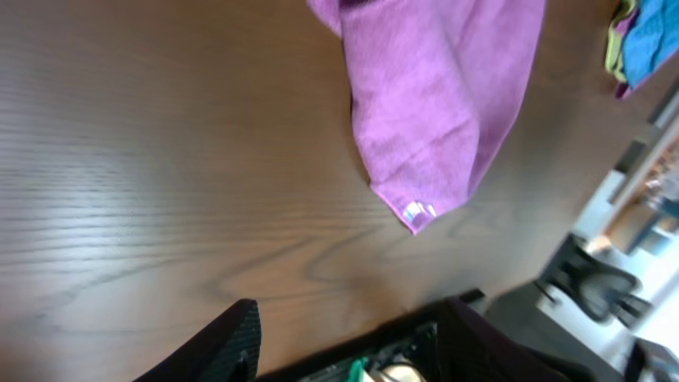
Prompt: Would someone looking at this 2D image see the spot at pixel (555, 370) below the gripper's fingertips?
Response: Yes.

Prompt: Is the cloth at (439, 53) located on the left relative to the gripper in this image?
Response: No.

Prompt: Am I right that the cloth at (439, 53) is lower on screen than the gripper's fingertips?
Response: No.

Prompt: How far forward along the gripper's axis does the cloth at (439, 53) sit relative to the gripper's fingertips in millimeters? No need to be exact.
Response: 171

